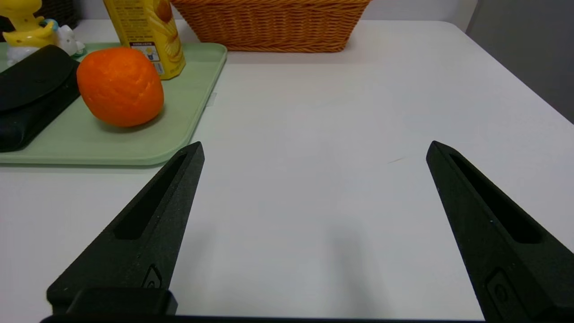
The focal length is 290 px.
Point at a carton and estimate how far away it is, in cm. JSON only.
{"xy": [148, 36], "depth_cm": 33.7}
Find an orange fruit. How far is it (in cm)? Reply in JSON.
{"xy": [120, 86], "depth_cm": 25.5}
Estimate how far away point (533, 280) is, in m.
0.062
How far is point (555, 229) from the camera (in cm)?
20.9
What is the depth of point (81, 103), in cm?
33.0
